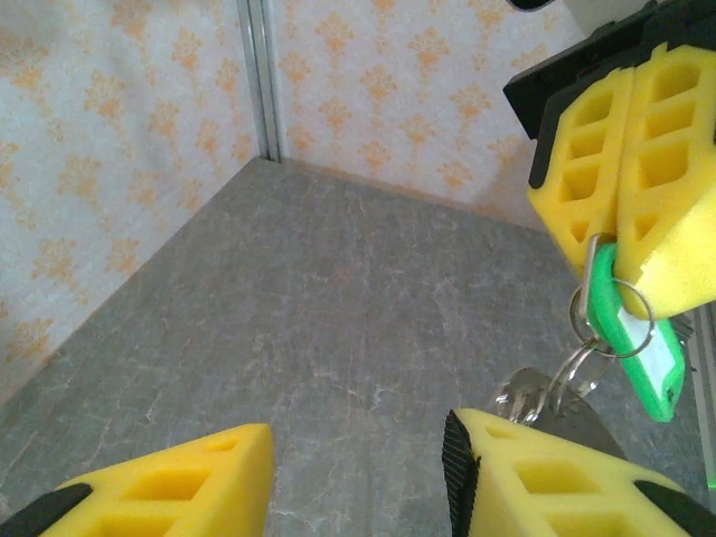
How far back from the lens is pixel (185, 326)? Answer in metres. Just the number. 0.544
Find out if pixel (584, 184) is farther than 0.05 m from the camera Yes.
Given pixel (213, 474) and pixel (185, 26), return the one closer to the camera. pixel (213, 474)
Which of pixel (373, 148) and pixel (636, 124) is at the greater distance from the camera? pixel (373, 148)
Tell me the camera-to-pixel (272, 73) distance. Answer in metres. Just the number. 0.716
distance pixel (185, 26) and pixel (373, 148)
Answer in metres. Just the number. 0.332
